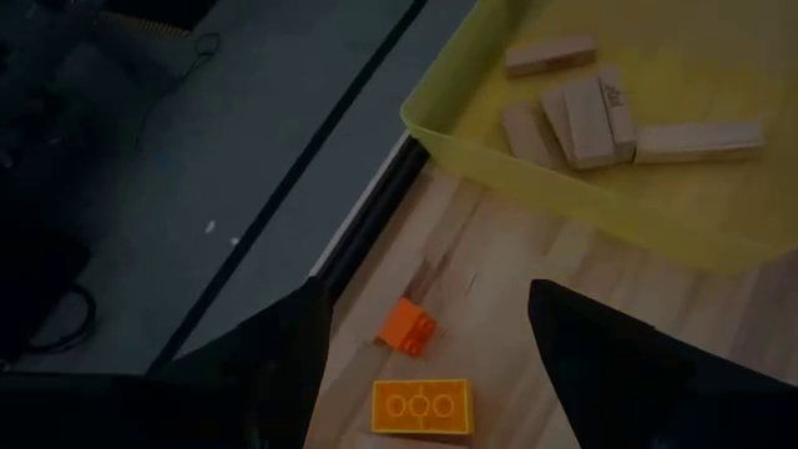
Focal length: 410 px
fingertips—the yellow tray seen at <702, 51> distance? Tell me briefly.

Close to 34.7 cm.

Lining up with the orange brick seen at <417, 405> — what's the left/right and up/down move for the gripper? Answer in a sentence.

That's 0.1 cm left and 14.2 cm down.

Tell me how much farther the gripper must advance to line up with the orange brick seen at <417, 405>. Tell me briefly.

About 10.9 cm along the axis.

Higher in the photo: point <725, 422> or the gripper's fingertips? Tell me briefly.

In the photo, the gripper's fingertips appear higher than point <725, 422>.

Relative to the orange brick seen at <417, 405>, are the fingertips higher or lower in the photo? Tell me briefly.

The fingertips are higher in the photo.

